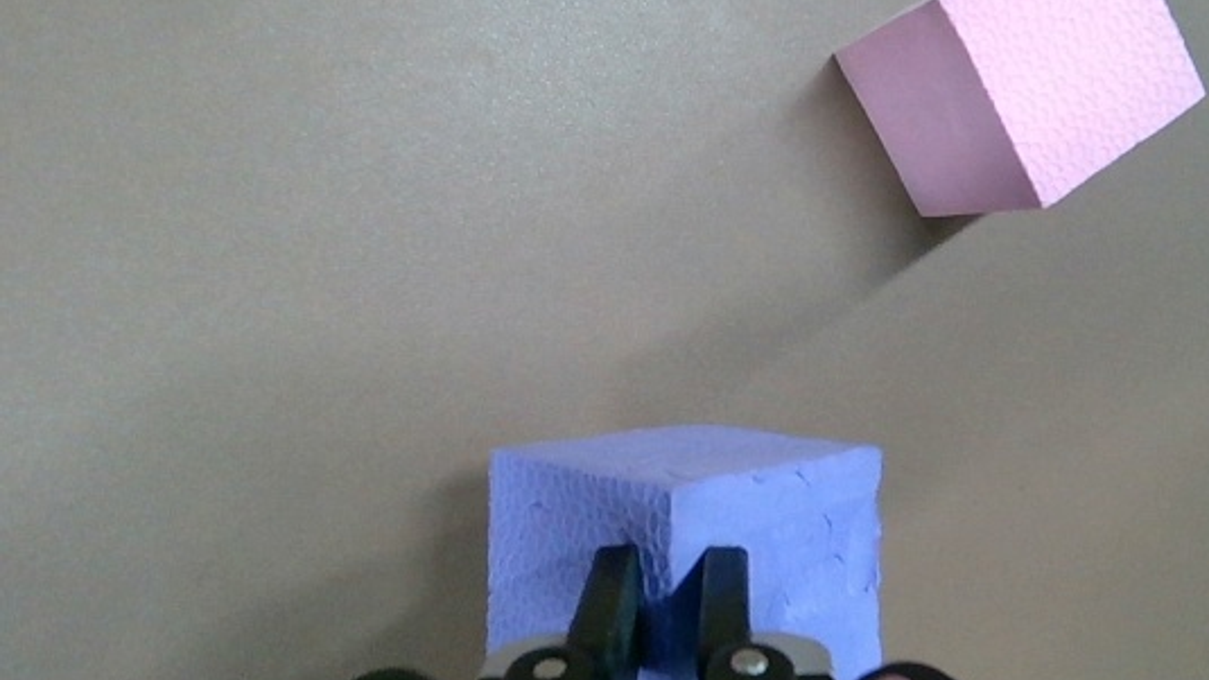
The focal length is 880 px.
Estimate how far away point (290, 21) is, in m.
0.220
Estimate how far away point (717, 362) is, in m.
0.257
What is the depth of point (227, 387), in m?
0.220
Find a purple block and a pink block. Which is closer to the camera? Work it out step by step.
Purple block: pixel (681, 491), depth ≈ 15.4 cm
Pink block: pixel (1006, 89), depth ≈ 21.1 cm
Comparison: 15.4 < 21.1
Answer: purple block
